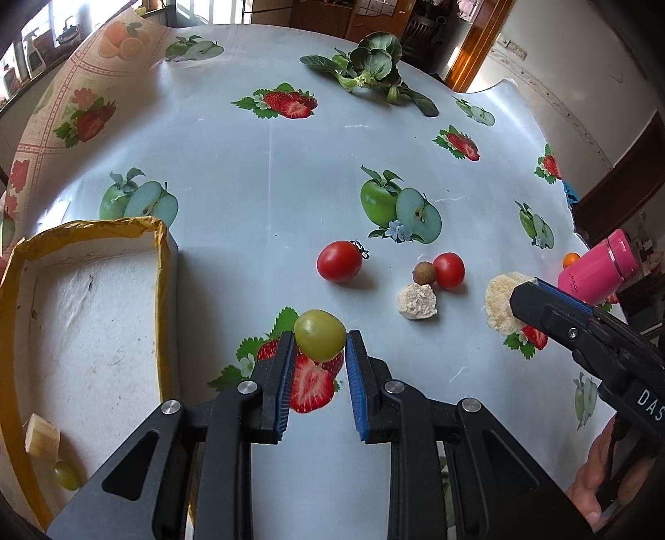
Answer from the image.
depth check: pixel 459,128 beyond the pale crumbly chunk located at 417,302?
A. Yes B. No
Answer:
A
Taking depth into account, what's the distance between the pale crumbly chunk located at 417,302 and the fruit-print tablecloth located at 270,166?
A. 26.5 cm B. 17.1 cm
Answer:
B
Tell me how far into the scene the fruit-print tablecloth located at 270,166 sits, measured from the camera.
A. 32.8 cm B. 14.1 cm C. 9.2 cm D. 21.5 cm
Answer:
D
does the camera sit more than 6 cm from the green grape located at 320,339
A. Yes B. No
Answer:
A
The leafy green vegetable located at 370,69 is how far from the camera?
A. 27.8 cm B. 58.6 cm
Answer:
A
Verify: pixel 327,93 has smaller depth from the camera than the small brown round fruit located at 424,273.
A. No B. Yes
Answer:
A
